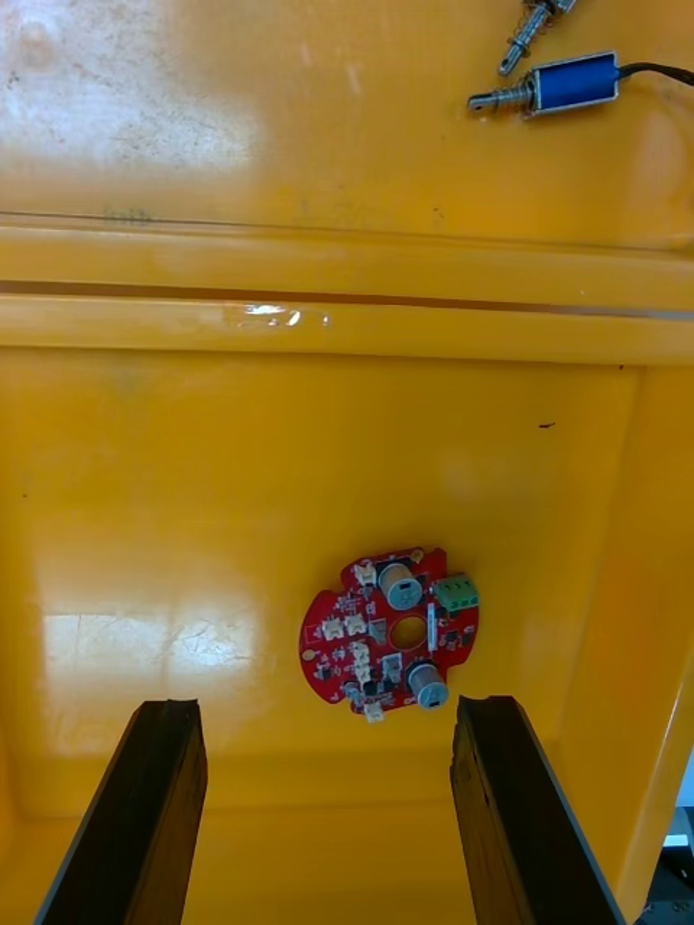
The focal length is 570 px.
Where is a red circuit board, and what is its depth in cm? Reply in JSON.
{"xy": [336, 643], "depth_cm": 26.4}
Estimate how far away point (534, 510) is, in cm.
26.7
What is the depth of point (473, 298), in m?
0.174
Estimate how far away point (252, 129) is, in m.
0.205
